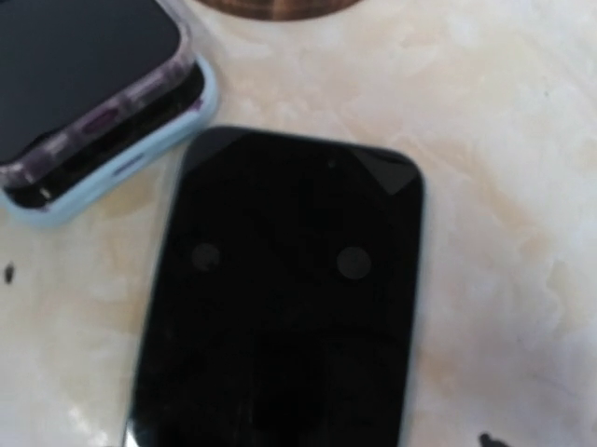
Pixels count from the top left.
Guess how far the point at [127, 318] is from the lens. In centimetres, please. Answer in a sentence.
In this image, the depth of the point at [127, 318] is roughly 12.8 centimetres.
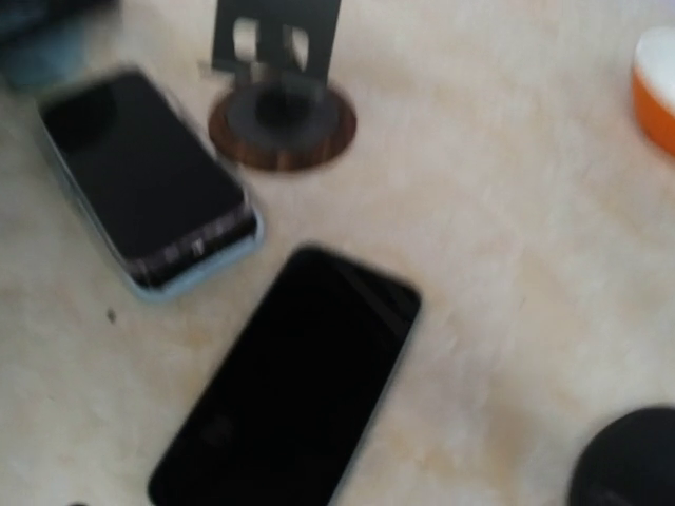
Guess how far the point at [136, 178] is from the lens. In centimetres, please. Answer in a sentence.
In this image, the depth of the point at [136, 178] is roughly 27.6 centimetres.
